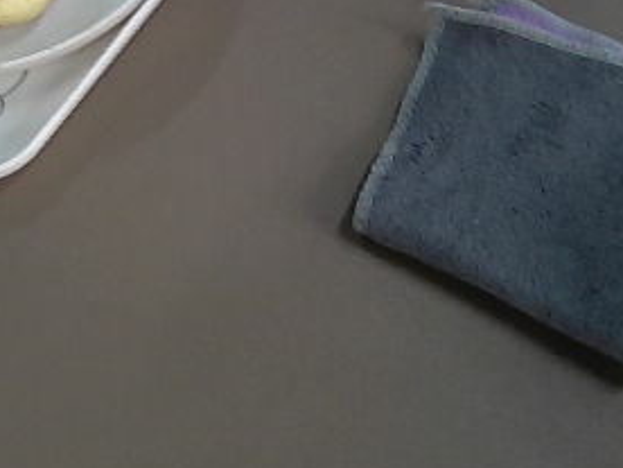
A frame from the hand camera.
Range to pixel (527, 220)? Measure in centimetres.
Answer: About 41 cm.
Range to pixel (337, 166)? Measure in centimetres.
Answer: About 43 cm.
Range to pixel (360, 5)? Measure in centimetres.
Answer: About 46 cm.
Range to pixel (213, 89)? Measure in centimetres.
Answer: About 45 cm.
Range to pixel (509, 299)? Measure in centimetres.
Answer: About 40 cm.
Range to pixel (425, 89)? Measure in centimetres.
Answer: About 44 cm.
